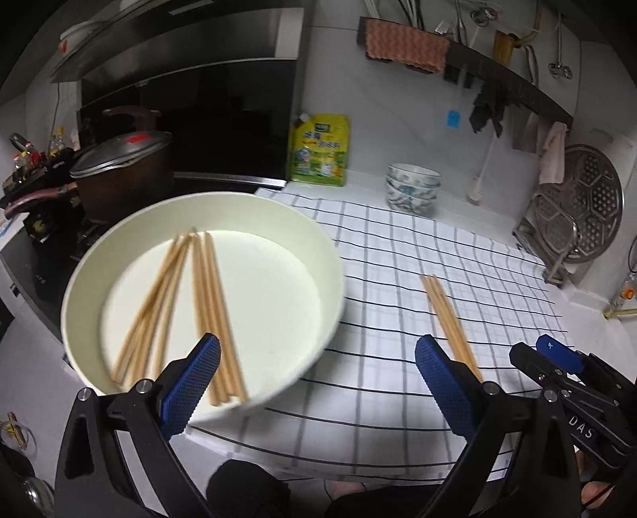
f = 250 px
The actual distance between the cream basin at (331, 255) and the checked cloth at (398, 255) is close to 0.183 meters.
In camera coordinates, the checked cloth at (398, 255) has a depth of 0.382 meters.
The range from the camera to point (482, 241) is 0.427 meters.
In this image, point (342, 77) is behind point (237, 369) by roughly 0.243 meters.
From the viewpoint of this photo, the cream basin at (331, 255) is 0.241 meters away.
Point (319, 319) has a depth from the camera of 0.241 meters.
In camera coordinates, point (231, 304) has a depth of 0.243 meters.
